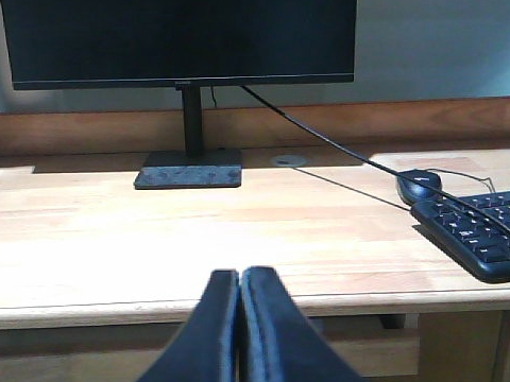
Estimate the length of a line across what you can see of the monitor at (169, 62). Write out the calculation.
Actual size ≈ 54.7 cm
Edge pixels: (10, 62), (353, 62)
Size in the image = 353 − 10 = 343 px
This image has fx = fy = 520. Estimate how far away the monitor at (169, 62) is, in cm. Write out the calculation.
Depth = focal length × actual size ÷ size in the image = 520 × 54.7 ÷ 343 = 82.9 cm
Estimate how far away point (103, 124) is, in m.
1.009
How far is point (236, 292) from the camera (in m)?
0.101
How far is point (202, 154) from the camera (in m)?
0.972
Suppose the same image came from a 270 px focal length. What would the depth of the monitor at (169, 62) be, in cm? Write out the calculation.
Depth = focal length × actual size ÷ size in the image = 270 × 54.7 ÷ 343 = 43.1 cm
